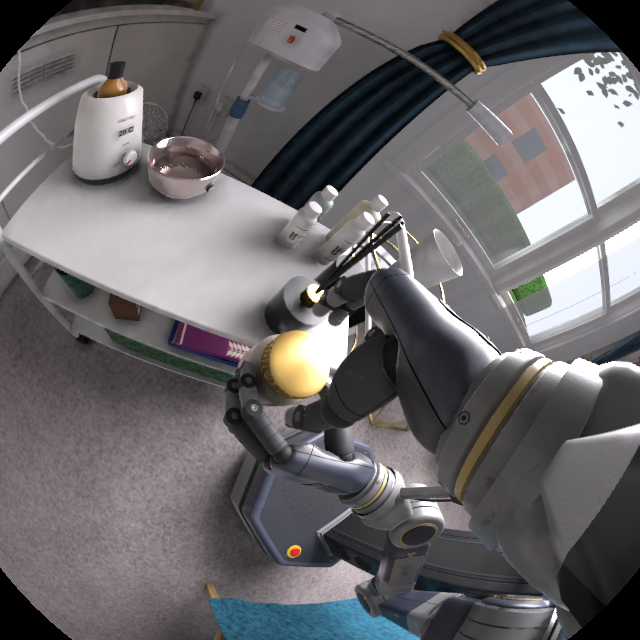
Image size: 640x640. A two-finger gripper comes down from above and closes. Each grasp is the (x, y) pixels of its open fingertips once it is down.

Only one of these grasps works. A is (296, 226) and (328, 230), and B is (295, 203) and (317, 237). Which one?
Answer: B

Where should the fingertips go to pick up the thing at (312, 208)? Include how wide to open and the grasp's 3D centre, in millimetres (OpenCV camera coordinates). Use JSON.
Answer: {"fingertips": [[291, 209], [317, 230]], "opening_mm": 57, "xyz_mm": [-25, -162, 372]}

